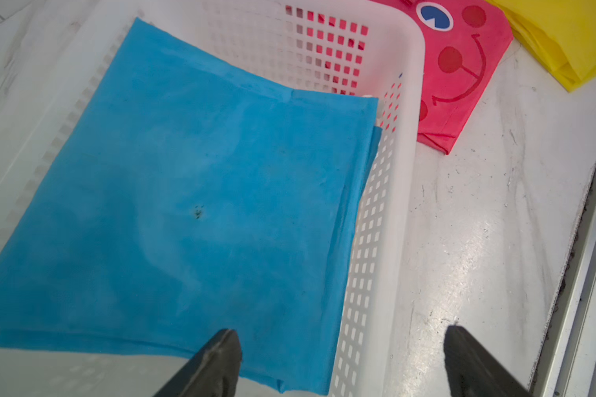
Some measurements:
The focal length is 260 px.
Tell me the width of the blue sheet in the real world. Measured across, the blue sheet comes to 22.3 centimetres.
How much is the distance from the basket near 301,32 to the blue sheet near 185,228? Straight-line distance, the basket near 301,32 to the blue sheet near 185,228: 19.5 centimetres.
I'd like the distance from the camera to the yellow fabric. In this image, the depth of the yellow fabric is roughly 36.4 centimetres.
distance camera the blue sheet The distance between the lens and the blue sheet is 20.3 centimetres.
